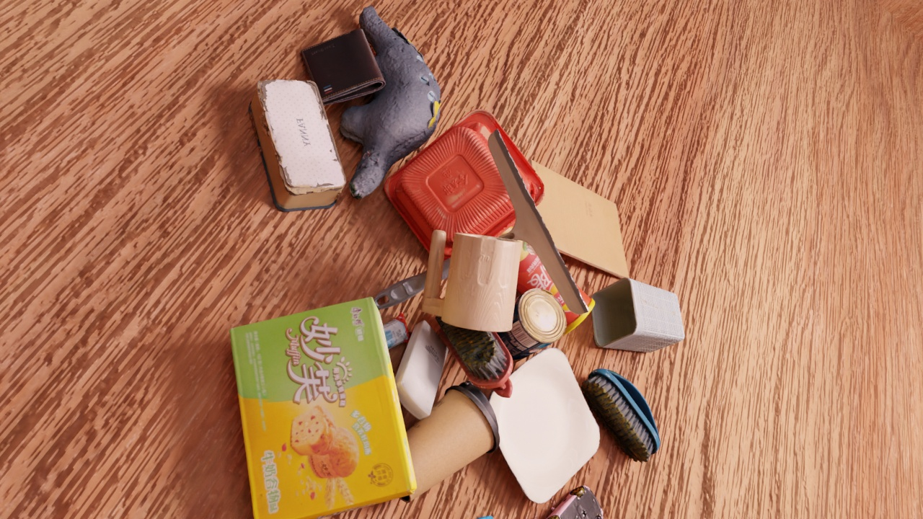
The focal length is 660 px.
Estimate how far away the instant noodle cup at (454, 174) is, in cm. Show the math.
Edge pixels: (411, 231), (517, 149)
True span across the line of sight ≈ 18.0 cm
Span in pixels = √((517 - 411)² + (231 - 149)²) = 134 px
Distance from the camera = focal length × true span / span in pixels = 660 × 18.0 / 134 = 88.7 cm
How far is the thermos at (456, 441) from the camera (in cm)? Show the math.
Edge pixels: (404, 498), (498, 439)
True span across the line of sight ≈ 13.0 cm
Span in pixels = √((498 - 404)² + (498 - 439)²) = 111 px
Distance from the camera = focal length × true span / span in pixels = 660 × 13.0 / 111 = 77.3 cm
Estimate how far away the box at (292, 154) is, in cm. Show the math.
Edge pixels: (280, 80), (314, 209)
True span across the line of sight ≈ 17.4 cm
Span in pixels = √((314 - 280)² + (209 - 80)²) = 133 px
Distance from the camera = focal length × true span / span in pixels = 660 × 17.4 / 133 = 86.3 cm
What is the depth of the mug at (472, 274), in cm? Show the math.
Edge pixels: (479, 234), (467, 329)
True span across the line of sight ≈ 11.3 cm
Span in pixels = √((479 - 467)² + (329 - 234)²) = 96 px
Distance from the camera = focal length × true span / span in pixels = 660 × 11.3 / 96 = 77.7 cm
